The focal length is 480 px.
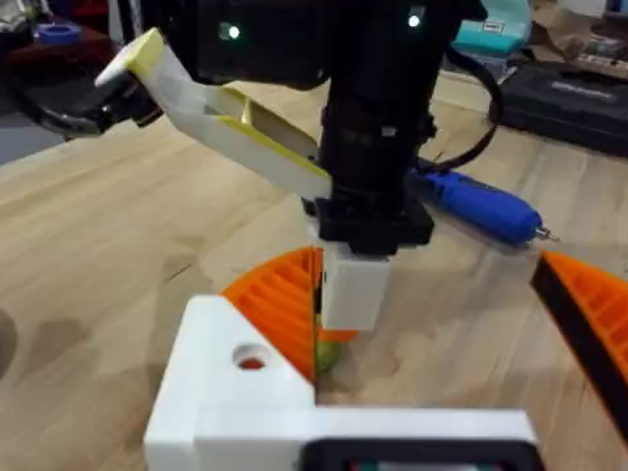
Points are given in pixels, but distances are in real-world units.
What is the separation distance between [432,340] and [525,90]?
0.549 metres

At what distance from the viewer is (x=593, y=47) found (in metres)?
1.239

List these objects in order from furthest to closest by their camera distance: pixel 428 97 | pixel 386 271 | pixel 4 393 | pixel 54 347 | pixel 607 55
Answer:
pixel 607 55 > pixel 54 347 > pixel 4 393 > pixel 386 271 > pixel 428 97

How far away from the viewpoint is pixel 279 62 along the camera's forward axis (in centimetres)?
22.5

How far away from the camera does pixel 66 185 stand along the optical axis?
545 mm

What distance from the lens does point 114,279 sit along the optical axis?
16.60 inches

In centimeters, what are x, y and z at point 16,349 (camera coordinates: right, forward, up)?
(-22.1, 35.2, -8.5)

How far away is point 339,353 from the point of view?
35.9 centimetres

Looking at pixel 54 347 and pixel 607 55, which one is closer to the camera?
pixel 54 347

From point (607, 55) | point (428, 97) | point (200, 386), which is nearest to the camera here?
point (200, 386)

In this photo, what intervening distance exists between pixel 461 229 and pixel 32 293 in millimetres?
417

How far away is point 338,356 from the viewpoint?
0.357 m

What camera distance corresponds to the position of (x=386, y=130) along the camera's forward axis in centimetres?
24.5

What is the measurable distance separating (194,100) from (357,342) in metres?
0.226

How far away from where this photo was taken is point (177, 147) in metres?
0.639

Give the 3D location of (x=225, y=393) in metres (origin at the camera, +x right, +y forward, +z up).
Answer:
(-0.018, 0.095, -0.032)

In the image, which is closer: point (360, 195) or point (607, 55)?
point (360, 195)

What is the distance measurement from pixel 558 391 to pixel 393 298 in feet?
0.469

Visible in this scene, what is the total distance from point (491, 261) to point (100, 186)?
0.435 metres

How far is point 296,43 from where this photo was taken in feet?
0.724

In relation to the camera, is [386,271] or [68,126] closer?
[68,126]

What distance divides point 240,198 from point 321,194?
292mm

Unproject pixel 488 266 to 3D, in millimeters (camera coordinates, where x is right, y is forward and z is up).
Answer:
(170, 465, -30)
